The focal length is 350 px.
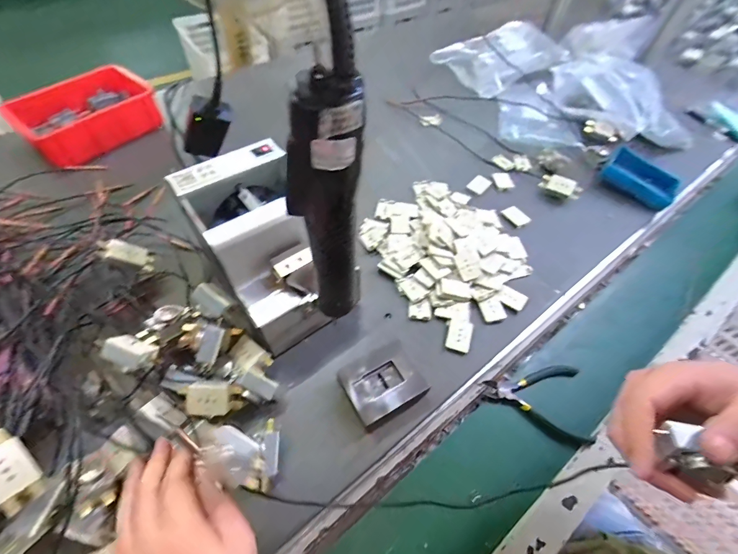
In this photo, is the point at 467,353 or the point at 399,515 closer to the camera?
the point at 399,515

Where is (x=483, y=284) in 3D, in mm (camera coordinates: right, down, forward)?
(150, 9, 453)

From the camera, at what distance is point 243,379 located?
0.347 m

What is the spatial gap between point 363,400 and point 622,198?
1.766 ft

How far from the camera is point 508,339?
1.410ft

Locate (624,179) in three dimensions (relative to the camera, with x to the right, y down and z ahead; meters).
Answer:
(0.417, -0.159, 0.565)

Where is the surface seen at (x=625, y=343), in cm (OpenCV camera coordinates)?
(35.0, 9.0, 47.2)

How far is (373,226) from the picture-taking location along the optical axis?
1.691 feet

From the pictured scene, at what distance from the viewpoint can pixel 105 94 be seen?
617 millimetres

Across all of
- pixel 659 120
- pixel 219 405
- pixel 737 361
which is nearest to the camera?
pixel 219 405

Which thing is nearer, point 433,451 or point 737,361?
point 433,451

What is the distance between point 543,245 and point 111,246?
0.679 meters

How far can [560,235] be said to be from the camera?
0.629 metres

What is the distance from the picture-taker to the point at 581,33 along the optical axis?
816 mm

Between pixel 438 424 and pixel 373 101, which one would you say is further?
pixel 373 101

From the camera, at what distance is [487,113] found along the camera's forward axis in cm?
66.7

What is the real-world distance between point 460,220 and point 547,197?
18.5 centimetres

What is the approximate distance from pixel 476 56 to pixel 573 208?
1.294 ft

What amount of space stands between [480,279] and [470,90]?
0.486 metres

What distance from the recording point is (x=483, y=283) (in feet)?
1.486

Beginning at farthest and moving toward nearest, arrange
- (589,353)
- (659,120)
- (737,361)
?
(737,361) → (659,120) → (589,353)

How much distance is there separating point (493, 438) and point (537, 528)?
3.46 inches

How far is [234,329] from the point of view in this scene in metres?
0.396
